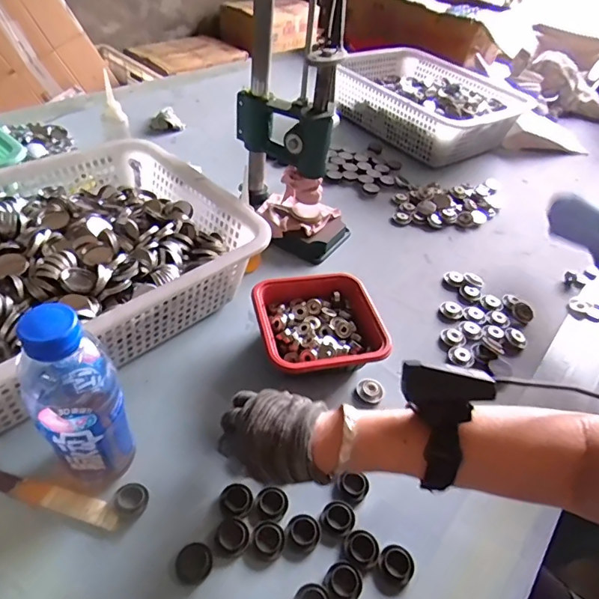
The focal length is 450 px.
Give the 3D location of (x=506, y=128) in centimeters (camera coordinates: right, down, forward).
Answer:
(49.7, -41.0, 108.6)

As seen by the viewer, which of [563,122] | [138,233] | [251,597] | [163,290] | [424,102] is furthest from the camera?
[563,122]

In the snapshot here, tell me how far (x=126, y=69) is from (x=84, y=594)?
7.260ft

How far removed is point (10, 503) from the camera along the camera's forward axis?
429 millimetres

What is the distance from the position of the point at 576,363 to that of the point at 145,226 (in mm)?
627

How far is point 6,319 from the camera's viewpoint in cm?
47.2

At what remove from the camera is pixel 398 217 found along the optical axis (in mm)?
859

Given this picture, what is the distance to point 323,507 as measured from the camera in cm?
45.7

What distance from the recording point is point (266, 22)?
0.608 metres

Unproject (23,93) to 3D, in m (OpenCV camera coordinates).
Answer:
(-1.056, -0.790, 1.733)

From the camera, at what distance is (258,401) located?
1.374ft

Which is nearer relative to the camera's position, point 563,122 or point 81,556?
point 81,556

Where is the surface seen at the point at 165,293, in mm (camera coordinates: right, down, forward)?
(-150, -7, 507)

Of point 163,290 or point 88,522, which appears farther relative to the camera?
point 163,290

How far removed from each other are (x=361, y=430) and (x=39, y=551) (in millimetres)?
307

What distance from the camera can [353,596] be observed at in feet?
1.318

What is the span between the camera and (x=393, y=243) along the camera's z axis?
0.811 metres

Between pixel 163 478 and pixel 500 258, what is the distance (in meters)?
0.659

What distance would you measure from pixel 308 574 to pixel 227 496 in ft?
0.343

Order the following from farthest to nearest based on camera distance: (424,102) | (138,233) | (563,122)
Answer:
(563,122)
(424,102)
(138,233)

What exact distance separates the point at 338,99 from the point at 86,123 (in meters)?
0.608

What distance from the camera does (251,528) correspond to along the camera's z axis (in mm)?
432

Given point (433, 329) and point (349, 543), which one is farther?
point (433, 329)
